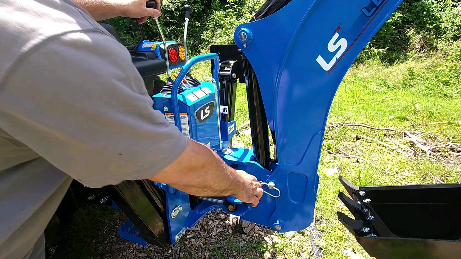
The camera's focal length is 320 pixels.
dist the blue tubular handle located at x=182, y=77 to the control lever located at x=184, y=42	0.7 feet
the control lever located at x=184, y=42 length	1.2 feet
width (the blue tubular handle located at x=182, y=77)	0.8 feet
